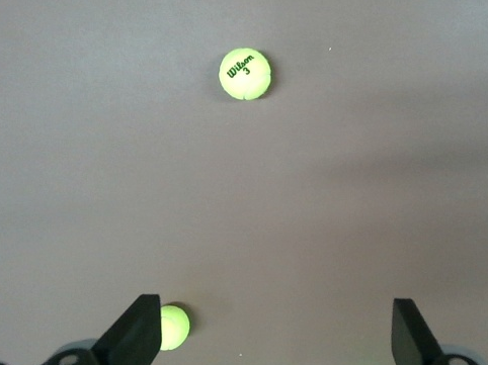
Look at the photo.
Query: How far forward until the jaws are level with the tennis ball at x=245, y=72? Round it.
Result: about 35 centimetres
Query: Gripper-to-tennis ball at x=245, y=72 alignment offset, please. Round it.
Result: left by 6 centimetres, up by 16 centimetres
